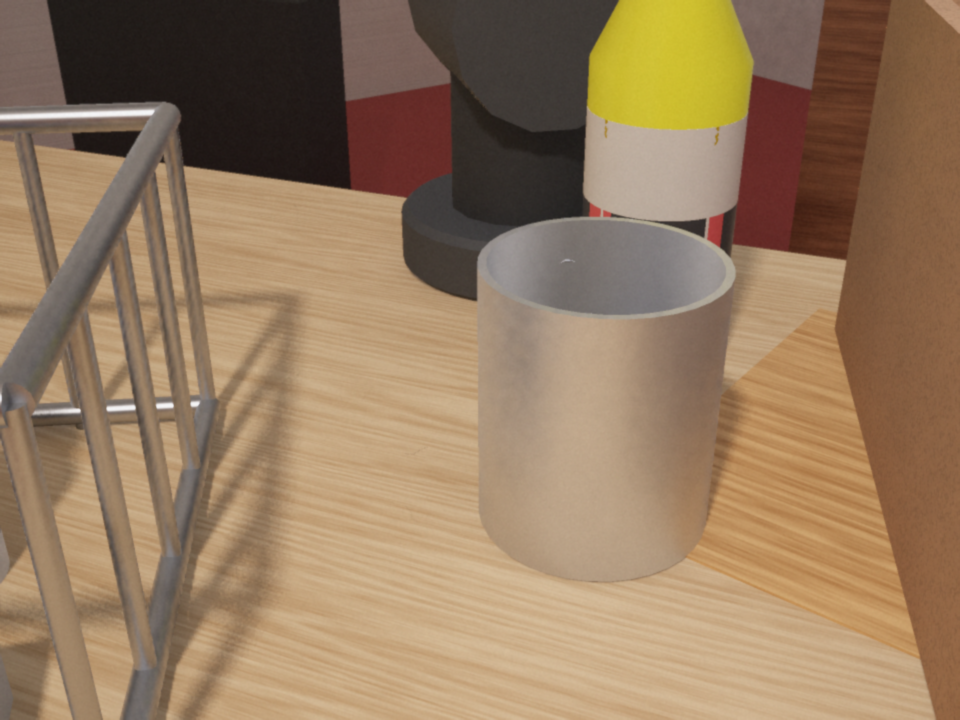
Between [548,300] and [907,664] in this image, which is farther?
[548,300]

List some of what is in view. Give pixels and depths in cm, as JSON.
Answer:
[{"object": "mug", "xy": [599, 393], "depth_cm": 33.3}]

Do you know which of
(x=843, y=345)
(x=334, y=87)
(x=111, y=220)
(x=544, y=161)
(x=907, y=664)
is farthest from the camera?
(x=334, y=87)

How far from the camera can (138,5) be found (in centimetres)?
211.8

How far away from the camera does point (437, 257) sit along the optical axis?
56.7 centimetres

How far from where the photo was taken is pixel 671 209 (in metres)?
0.437

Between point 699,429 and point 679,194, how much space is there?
12.0cm

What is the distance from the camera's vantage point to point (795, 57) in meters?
4.156

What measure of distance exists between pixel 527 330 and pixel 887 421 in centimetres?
16.1

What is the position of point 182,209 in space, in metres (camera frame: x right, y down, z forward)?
(-0.116, -0.059, 0.417)

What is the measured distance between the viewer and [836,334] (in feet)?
1.741

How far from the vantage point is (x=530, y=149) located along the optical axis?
550 millimetres

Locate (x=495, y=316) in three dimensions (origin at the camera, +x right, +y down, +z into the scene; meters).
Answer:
(0.005, -0.014, 0.344)

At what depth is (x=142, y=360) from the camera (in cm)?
33.0

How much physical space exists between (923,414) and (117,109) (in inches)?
12.03

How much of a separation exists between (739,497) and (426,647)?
14.1cm

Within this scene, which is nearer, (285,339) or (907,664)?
(907,664)

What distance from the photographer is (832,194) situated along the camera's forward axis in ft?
6.389
